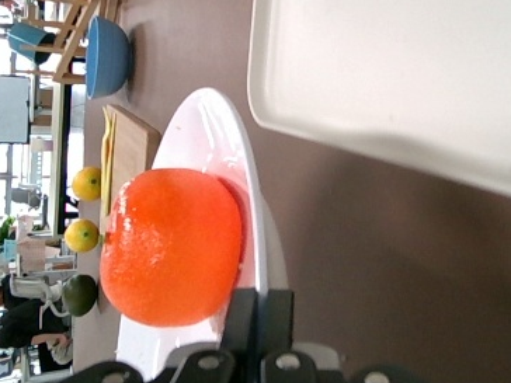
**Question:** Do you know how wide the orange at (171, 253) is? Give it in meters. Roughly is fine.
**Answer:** approximately 0.06 meters

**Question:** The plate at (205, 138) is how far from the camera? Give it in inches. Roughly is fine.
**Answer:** approximately 10 inches

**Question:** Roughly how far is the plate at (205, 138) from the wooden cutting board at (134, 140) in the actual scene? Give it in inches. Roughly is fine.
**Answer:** approximately 21 inches

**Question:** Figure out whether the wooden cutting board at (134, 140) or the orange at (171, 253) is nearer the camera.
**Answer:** the orange

